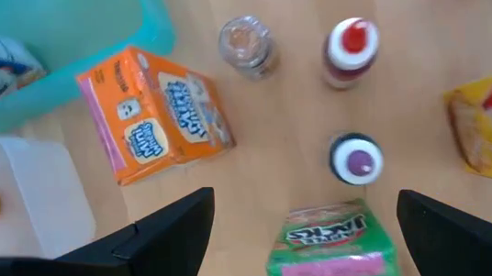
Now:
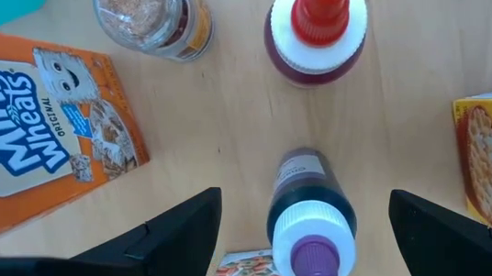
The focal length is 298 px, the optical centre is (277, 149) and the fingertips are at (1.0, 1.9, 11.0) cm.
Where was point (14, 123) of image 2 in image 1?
[186, 108]
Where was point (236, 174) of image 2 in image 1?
[296, 153]
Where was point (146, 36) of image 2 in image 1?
[250, 59]
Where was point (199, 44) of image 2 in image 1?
[273, 66]
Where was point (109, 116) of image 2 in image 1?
[216, 113]
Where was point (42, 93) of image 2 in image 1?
[192, 95]
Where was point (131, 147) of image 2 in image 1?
[227, 134]
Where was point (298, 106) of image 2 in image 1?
[336, 104]
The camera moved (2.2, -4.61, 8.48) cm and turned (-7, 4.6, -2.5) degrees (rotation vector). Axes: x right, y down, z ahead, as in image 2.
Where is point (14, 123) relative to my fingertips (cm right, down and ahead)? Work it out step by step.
Same point in image 1: (186, 108)
Lens distortion: small
Corrected for the turn = (186, 108) rotated by (7, -4.6, 2.5) degrees = (159, 64)
Shift in x = 159 - 14 = 145 px
Pixels from centre = 159 - 277 = -118 px
Depth = (focal length * move right - pixels from centre * move ahead) / shift = (298 * 2.2 - (-118) * 8.48) / 145 = (655.6 - (-1000.64)) / 145 = 1656.24 / 145 = 11.4 cm
Right of the camera = (x - centre x) * depth / focal length = (14 - 277) * 11.4 / 298 = -10.1 cm
Down from the camera = (y - centre y) * depth / focal length = (123 - 149) * 11.4 / 298 = -1.0 cm
From the fingertips = (right, down, depth) - fingertips = (-10.1, -1.0, 11.4) - (1.0, 1.9, 11.0) = (-11.1, -2.9, 0.4) cm
Is that point where the fingertips would close? no
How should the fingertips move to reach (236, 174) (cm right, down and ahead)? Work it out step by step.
Same point in image 1: (296, 153)
Lens distortion: small
Corrected for the turn = (296, 153) rotated by (7, -4.6, 2.5) degrees = (273, 117)
Shift in y = 117 - 174 = -57 px
Pixels from centre = 117 - 149 = -32 px
Depth = (focal length * move down - pixels from centre * move ahead) / shift = (298 * (-4.61) - (-32) * 8.48) / (-57) = (-1373.78 - (-271.36)) / (-57) = -1102.42 / (-57) = 19.3 cm
Right of the camera = (x - centre x) * depth / focal length = (236 - 277) * 19.3 / 298 = -2.7 cm
Down from the camera = (y - centre y) * depth / focal length = (174 - 149) * 19.3 / 298 = 1.6 cm
From the fingertips = (right, down, depth) - fingertips = (-2.7, 1.6, 19.3) - (1.0, 1.9, 11.0) = (-3.7, -0.3, 8.3) cm
Is that point where the fingertips would close? no
